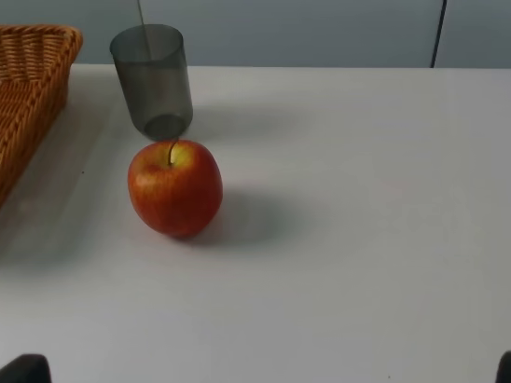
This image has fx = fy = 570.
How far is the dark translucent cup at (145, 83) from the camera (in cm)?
53.5
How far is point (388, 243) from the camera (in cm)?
48.1
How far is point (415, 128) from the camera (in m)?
0.578
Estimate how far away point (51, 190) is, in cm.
54.0
